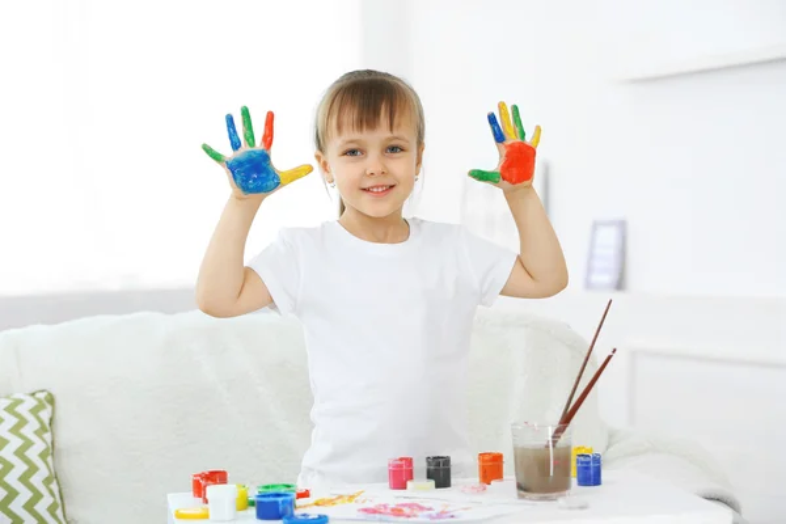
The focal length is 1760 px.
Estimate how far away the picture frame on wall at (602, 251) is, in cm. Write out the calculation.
Edge pixels: (607, 219), (603, 290)
Physical span: about 18.7 cm
Apparent span = sqrt((607 - 603)^2 + (290 - 219)^2) = 71 px
Depth = focal length * physical span / apparent span = 1760 * 18.7 / 71 = 463.5 cm
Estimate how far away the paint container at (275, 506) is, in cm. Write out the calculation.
Edge pixels: (255, 506), (295, 506)
Physical span: about 4.8 cm
Apparent span = 295 - 255 = 40 px
Depth = focal length * physical span / apparent span = 1760 * 4.8 / 40 = 211.2 cm
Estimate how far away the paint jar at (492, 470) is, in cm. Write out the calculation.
Edge pixels: (489, 451), (489, 484)
Physical span: about 4.4 cm
Apparent span = 484 - 451 = 33 px
Depth = focal length * physical span / apparent span = 1760 * 4.4 / 33 = 234.7 cm
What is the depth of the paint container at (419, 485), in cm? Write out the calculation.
Edge pixels: (406, 485), (435, 484)
Physical span: about 3.7 cm
Apparent span = sqrt((435 - 406)^2 + (485 - 484)^2) = 29 px
Depth = focal length * physical span / apparent span = 1760 * 3.7 / 29 = 224.6 cm
